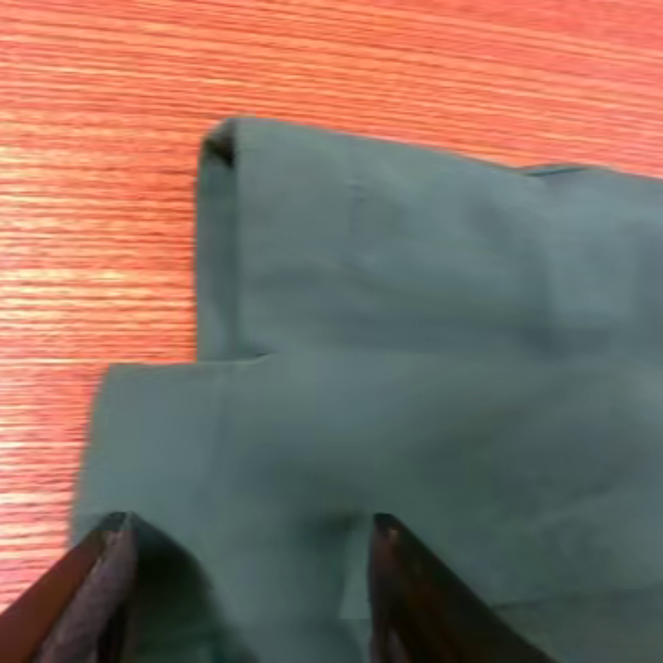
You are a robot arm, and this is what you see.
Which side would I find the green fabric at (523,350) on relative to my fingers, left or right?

Right

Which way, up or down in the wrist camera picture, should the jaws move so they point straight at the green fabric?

Up

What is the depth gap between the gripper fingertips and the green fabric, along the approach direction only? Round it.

Approximately 0.05 m

